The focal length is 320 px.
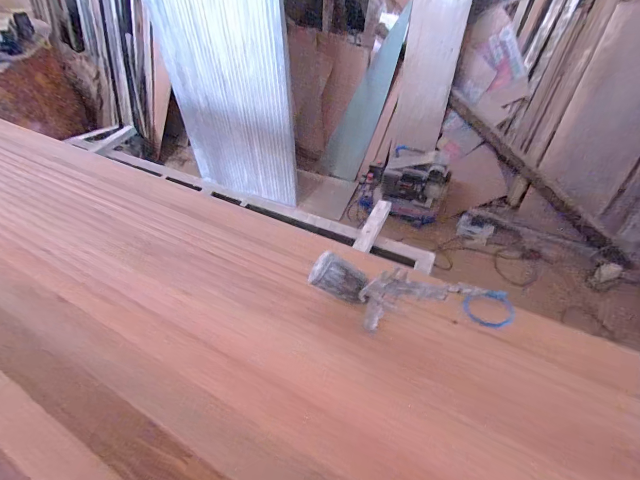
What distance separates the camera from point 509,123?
1.71m

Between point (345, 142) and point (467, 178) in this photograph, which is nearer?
point (467, 178)

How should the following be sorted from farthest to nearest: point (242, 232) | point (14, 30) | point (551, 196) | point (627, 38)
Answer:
point (14, 30), point (551, 196), point (627, 38), point (242, 232)

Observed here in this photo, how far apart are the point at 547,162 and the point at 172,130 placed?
2487 millimetres

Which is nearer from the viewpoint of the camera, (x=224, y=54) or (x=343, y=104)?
(x=224, y=54)

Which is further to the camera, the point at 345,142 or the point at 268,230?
the point at 345,142

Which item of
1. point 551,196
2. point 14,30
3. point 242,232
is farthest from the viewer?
point 14,30

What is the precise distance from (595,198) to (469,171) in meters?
0.61

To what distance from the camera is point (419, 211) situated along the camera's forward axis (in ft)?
5.44

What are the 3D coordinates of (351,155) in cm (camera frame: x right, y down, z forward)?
(20.4, -55.6, 206.7)

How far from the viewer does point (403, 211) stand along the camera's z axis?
1.68 meters

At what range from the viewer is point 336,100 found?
2062 mm

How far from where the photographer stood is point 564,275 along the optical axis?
1.61m

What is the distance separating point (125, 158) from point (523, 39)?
1.96 meters

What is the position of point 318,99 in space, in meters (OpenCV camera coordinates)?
(-0.009, -0.947, 2.119)

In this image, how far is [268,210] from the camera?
3.377ft

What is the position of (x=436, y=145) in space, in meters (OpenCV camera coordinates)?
(0.684, -0.557, 1.856)

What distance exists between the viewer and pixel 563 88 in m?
1.50

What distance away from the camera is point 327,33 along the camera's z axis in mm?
2021

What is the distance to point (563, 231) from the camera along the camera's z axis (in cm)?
167.6

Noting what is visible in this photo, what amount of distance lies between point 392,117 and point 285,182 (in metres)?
0.74

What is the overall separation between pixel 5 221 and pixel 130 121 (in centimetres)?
173.9

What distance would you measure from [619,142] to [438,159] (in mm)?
837
